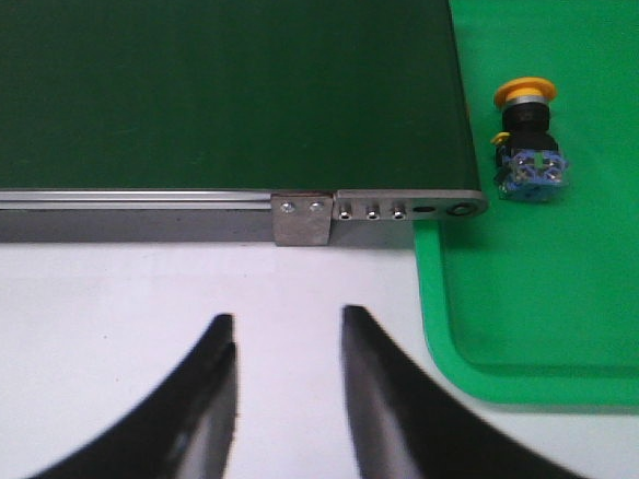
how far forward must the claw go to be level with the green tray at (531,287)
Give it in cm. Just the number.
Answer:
19.1
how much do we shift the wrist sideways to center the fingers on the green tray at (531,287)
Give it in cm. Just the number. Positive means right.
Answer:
14.3
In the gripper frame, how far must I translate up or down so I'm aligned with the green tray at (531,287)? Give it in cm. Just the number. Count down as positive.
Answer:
9.0
